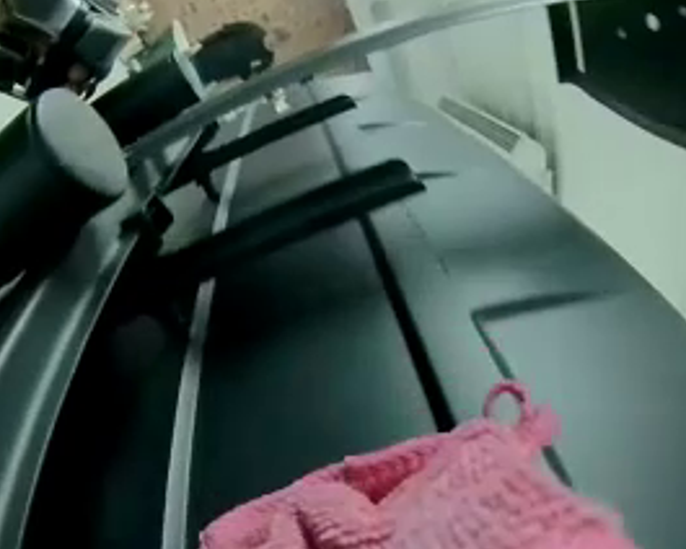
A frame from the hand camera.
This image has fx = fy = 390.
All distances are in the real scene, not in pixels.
The distance of pixel (99,104) from pixel (599,169) is about two hundred thirty-three centimetres.
Pixel (503,148) lies at roughly two hundred thirty-three centimetres from the camera.
Between pixel (591,247) and pixel (99,104), the object deeper in the scene is pixel (99,104).
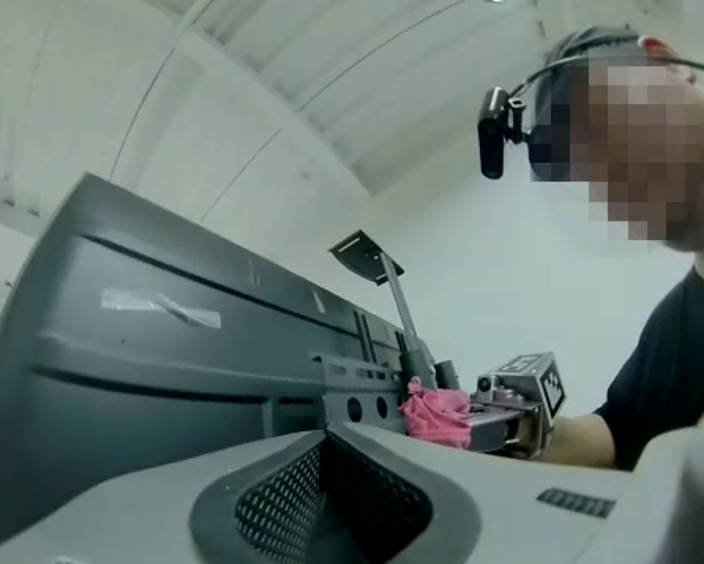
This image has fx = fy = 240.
The distance of pixel (198,422) from pixel (419,285) is about one hundred twenty-three centimetres.
Pixel (406,187) lies at roughly one hundred fifty-five centimetres from the camera.
Between pixel (198,422) and pixel (259,135), the object deeper in the scene is pixel (259,135).
